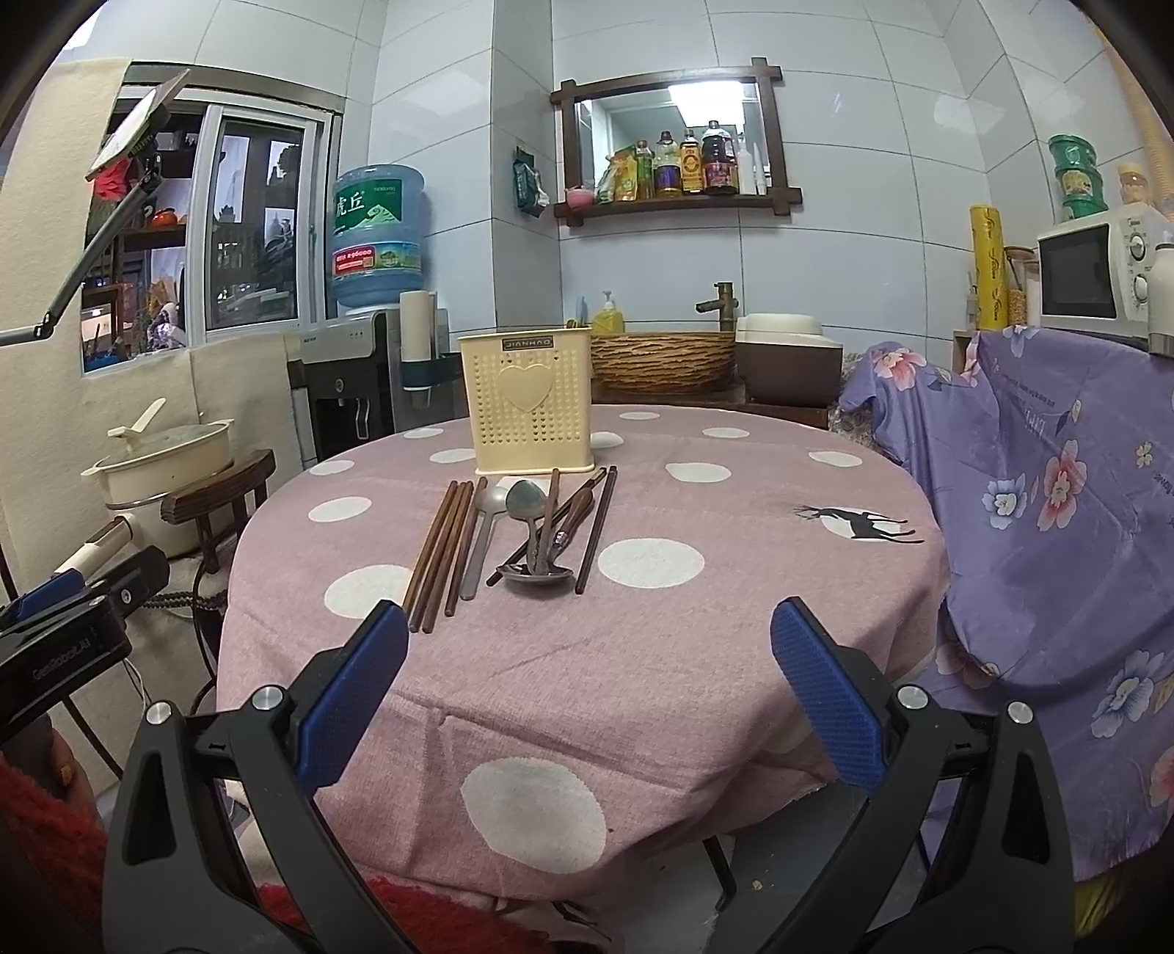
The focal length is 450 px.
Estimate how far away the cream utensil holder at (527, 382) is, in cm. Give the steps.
Physical size ~ 12.9 cm
Opposite edges: (469, 403), (590, 400)
Size in pixels = sqrt((590 - 469)**2 + (403 - 400)**2) = 121 px
Depth = focal length * physical size / size in pixels = 450 * 12.9 / 121 = 48.0 cm
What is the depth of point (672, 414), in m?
0.789
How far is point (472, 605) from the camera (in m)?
0.252
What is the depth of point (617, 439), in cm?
62.7
